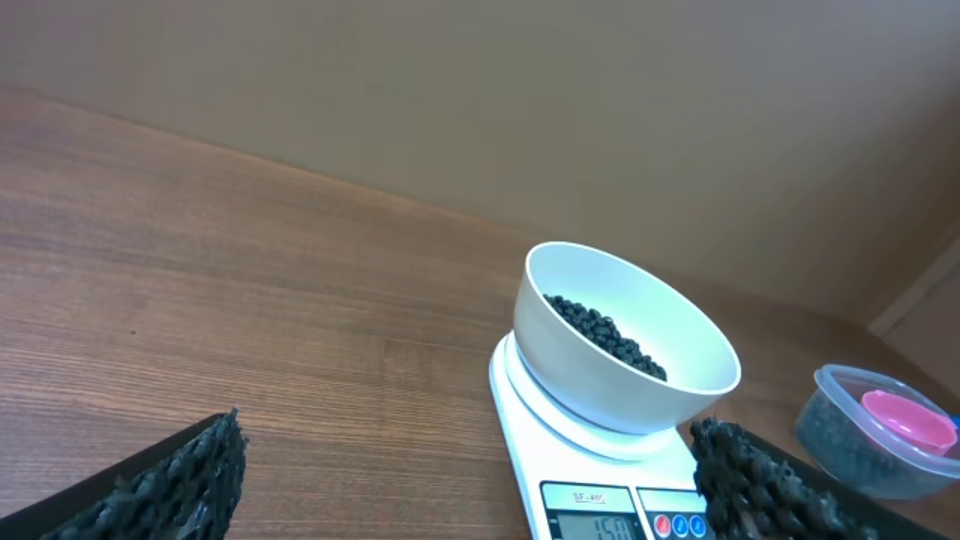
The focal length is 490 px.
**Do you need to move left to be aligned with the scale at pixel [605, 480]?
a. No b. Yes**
a

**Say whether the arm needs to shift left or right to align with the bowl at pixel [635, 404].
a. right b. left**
a

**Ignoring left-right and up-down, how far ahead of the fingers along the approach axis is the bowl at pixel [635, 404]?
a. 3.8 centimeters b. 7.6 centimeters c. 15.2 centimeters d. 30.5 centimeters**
c

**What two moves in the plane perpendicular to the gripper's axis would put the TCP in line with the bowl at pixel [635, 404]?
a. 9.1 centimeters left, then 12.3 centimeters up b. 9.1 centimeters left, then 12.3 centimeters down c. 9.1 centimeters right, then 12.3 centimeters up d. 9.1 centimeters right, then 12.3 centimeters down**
d

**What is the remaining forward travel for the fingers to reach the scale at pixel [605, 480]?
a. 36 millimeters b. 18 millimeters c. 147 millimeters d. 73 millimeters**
c

